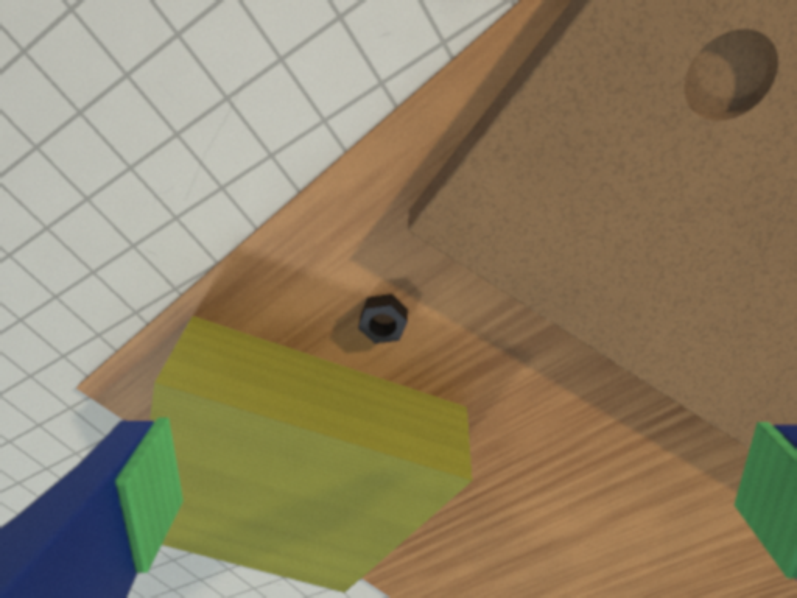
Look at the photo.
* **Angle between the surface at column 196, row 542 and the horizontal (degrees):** 14
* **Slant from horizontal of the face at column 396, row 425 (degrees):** 90
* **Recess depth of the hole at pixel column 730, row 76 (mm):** 4
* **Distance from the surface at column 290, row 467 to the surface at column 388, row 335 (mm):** 52
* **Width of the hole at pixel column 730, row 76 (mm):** 19
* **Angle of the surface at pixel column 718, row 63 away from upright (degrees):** 90
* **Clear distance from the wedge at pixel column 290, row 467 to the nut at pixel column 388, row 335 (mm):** 18
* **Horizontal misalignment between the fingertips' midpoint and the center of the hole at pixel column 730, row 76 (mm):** 75
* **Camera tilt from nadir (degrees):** 34
